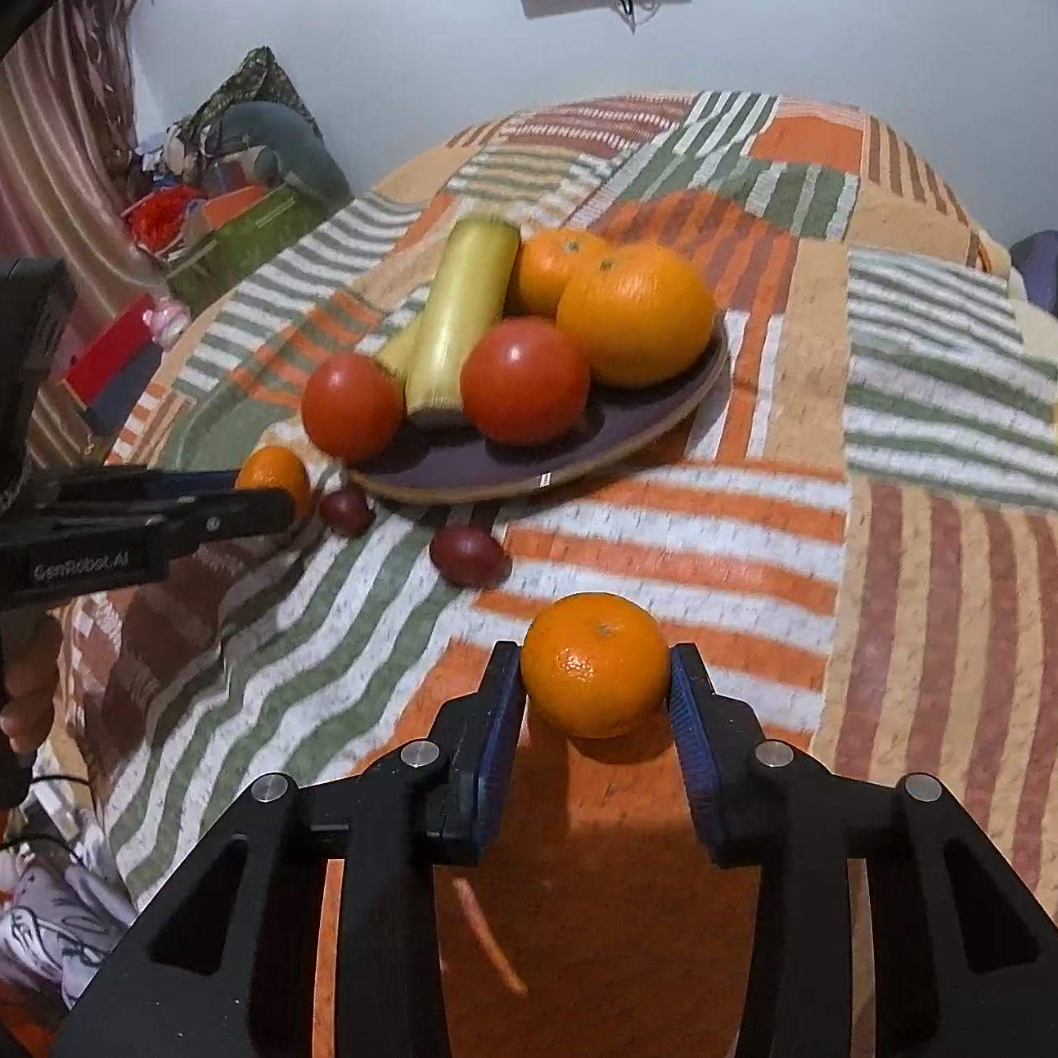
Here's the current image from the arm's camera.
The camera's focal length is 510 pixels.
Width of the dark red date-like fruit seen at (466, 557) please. ~2.7 cm.
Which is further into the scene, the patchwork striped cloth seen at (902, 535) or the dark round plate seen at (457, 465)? The dark round plate.
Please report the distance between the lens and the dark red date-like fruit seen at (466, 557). ~16.3 cm.
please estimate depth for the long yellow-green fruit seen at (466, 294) ~20.3 cm.
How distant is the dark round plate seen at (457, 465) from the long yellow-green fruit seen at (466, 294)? ~7.8 cm.
